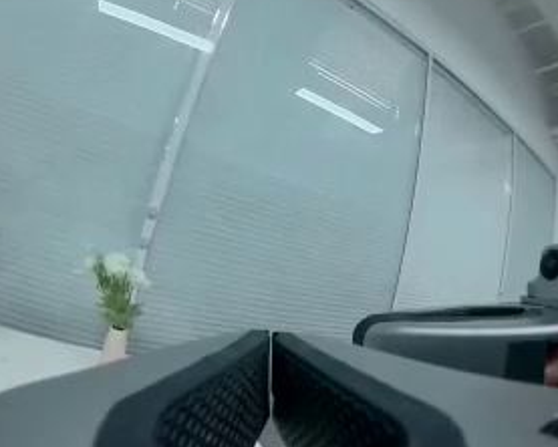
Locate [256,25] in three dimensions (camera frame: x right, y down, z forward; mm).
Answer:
(-82, -762, 1015)

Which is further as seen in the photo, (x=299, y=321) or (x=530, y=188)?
(x=530, y=188)

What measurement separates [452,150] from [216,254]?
137.3 cm

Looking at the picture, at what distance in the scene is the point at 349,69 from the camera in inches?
47.41

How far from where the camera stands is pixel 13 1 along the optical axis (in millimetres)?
611

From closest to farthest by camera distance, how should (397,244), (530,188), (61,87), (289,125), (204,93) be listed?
(61,87), (204,93), (289,125), (397,244), (530,188)

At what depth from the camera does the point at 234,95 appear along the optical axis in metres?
0.99

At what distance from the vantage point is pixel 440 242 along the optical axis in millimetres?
1462

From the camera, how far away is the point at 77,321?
0.79 metres

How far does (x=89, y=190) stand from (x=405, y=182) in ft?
4.18

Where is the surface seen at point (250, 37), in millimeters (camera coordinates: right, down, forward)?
(-104, -699, 1006)

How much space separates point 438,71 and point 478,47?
660 mm

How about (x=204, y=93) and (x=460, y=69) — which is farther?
(x=460, y=69)

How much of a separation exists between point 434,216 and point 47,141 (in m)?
1.63

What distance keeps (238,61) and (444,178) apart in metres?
1.18

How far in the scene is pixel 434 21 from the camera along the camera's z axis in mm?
1476

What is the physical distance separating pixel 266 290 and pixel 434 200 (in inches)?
38.33

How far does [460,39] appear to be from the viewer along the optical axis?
159.8cm

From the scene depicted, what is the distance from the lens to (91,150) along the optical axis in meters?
0.79

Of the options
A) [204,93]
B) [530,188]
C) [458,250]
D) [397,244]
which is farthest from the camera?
[530,188]

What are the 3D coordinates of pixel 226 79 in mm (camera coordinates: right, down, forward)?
(-182, -502, 972)

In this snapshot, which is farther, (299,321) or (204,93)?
(299,321)

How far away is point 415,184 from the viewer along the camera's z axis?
137.0 cm
